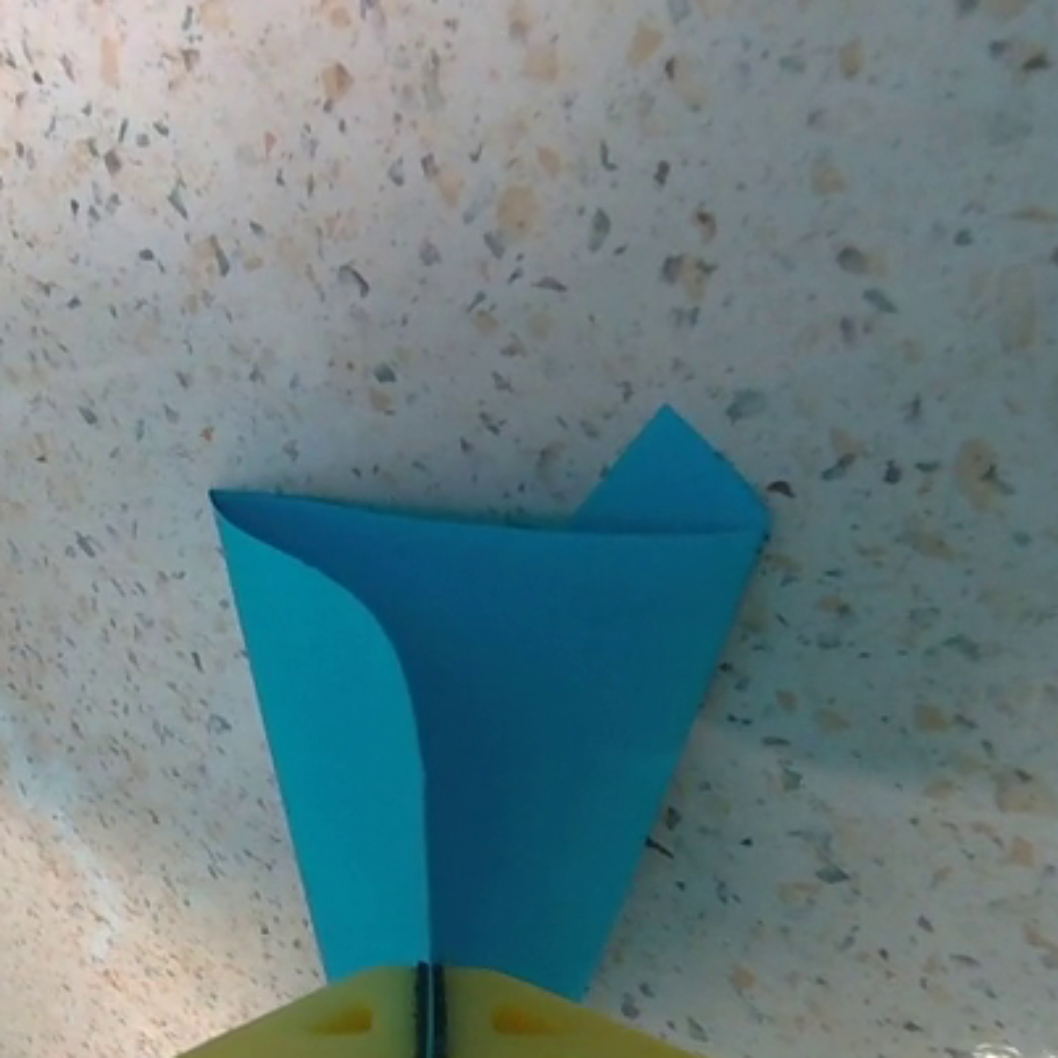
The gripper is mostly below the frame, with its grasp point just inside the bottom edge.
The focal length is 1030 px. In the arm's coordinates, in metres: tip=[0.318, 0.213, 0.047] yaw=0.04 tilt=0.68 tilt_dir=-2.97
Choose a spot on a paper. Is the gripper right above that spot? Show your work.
Paper: pixel (556, 669)
Spot straight below the gripper: (603, 846)
Gap right in the image ≈ -0.005 m
Gap up in the image ≈ 0.022 m
Image right, in the arm's axes = (cos(yaw), sin(yaw)) = (cos(0.04), sin(0.04)) = (0.999, 0.040)
Image up, in the arm's axes = (-sin(yaw), cos(yaw)) = (-0.040, 0.999)
Move = gap right × image right + gap up × image up = -0.005 × (0.999, 0.040) + 0.022 × (-0.040, 0.999) = (-0.006, 0.022) m
New position = tip + move = (0.318, 0.213) + (-0.006, 0.022) = (0.312, 0.235) m
Length of the move = √((-0.006)² + 0.022²) = 0.023 m
Lined up (within 0.02 m)? 0.023 ≥ 0.02, so no
